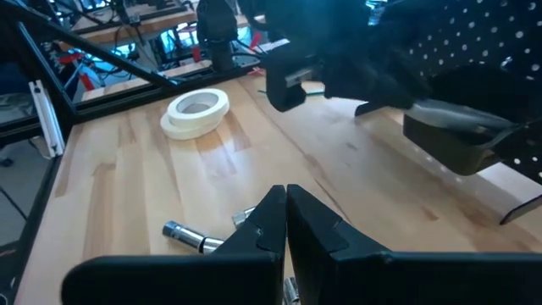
[request] How far does point [443, 15] lie from the point of view of this shot in cm? Reply in plain English.
[reply] Around 34.0 cm.
[request] How far does the camera sit from point [62, 167] in cm? Reply in plain English.
[reply] Somewhere near 47.4 cm.
[request] In this picture, how far from the camera is point [119, 28] in cm? Reply in plain English.
[reply] Roughly 160.9 cm from the viewpoint.
[request] From this vantage point, how far off is point [352, 131] in cm? Reply in plain English.
[reply] I'd say 45.2 cm.
[request] I want to know how far point [154, 111] is from the camera. Use cm. Reply in plain English.
[reply] I'd say 60.0 cm.
[request] depth of point [189, 170]
Use cm. Reply in plain English.
[reply] Looks like 42.5 cm.
[request] What depth does the camera see point [476, 134] at in cm? Reply in plain English.
[reply] That's 23.3 cm.
